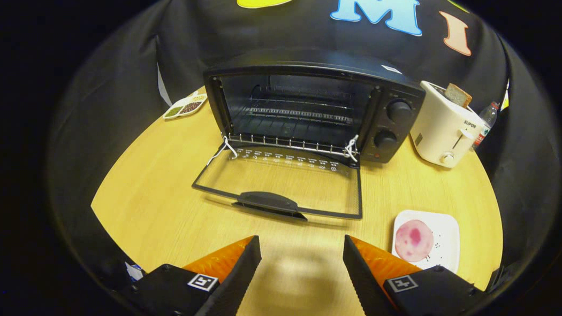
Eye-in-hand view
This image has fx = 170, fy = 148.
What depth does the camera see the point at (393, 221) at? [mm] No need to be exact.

approximately 218 mm

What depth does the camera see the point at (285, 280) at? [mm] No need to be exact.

approximately 168 mm

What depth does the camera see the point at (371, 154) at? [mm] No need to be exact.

approximately 271 mm

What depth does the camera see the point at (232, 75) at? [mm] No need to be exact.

approximately 213 mm

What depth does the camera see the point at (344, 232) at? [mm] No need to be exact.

approximately 219 mm

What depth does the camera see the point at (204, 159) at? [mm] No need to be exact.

approximately 365 mm

